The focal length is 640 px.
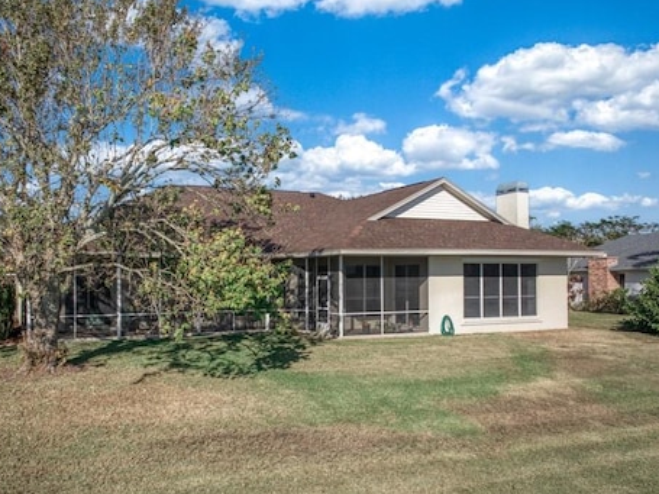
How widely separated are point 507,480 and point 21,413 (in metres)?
6.72

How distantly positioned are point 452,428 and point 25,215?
23.6ft

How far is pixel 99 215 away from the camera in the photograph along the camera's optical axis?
11.7 meters

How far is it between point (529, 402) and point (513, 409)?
2.09ft

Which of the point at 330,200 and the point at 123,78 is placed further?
the point at 330,200

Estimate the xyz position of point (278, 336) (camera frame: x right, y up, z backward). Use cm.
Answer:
(-138, -244, -1721)

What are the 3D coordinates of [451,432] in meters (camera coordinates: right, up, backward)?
(1.73, -2.65, -9.18)

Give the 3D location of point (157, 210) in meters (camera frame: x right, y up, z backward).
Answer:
(-3.32, 0.70, -12.11)

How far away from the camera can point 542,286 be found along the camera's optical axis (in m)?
21.1

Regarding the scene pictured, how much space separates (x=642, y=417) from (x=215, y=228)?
30.7 feet

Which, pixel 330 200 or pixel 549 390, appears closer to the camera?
pixel 549 390

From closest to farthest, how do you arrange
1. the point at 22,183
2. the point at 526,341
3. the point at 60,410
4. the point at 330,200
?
the point at 60,410 → the point at 22,183 → the point at 526,341 → the point at 330,200

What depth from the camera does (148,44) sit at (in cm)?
1174

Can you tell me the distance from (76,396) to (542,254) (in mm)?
14811

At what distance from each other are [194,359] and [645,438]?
8473mm

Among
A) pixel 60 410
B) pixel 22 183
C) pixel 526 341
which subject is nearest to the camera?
pixel 60 410

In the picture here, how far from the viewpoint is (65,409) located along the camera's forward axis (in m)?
9.24

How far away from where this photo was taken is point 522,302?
2083cm

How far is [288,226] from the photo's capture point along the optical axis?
2195 centimetres

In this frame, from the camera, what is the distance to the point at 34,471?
22.4 ft

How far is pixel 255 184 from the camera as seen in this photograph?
41.1 feet

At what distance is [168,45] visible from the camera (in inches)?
463

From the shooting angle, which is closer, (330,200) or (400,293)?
(400,293)
